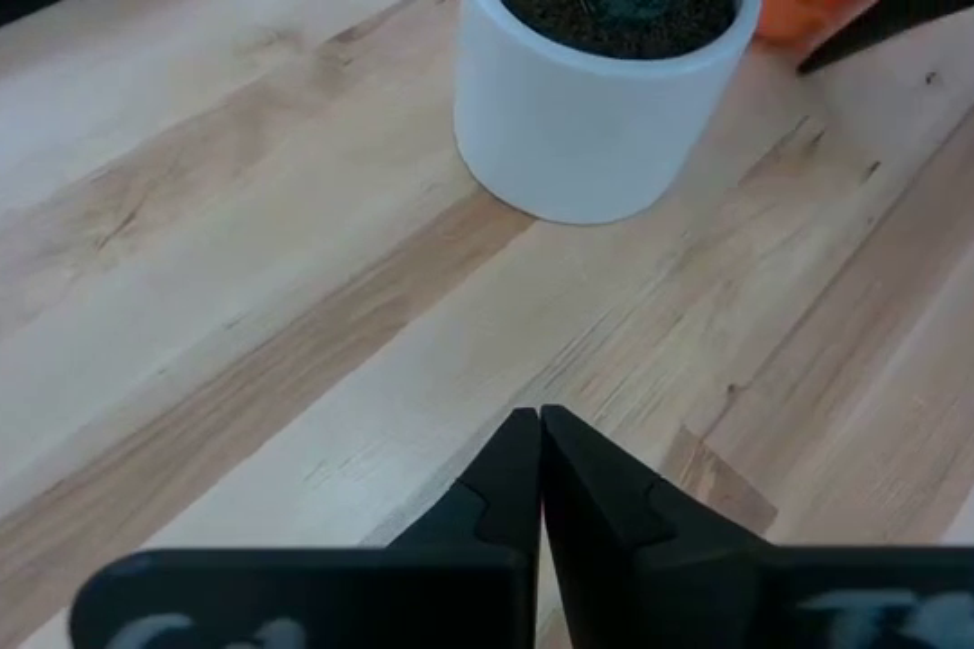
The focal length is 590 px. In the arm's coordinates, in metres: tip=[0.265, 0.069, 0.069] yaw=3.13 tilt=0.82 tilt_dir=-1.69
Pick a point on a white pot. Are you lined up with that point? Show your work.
White pot: at (579, 123)
Spot straight below the gripper: (489, 508)
Gap right in the image ≈ 0.024 m
Gap up in the image ≈ 0.109 m
Image right, in the arm's axes = (cos(yaw), sin(yaw)) = (cos(3.13), sin(3.13)) = (-1.000, 0.012)
Image up, in the arm's axes = (-sin(yaw), cos(yaw)) = (-0.012, -1.000)
Move = gap right × image right + gap up × image up = 0.024 × (-1.000, 0.012) + 0.109 × (-0.012, -1.000) = (-0.025, -0.109) m
New position = tip + move = (0.265, 0.069) + (-0.025, -0.109) = (0.240, -0.040) m
Distance to move = √((-0.025)² + (-0.109)²) = 0.112 m
Lined up (within 0.02 m)? 0.112 ≥ 0.02, so no
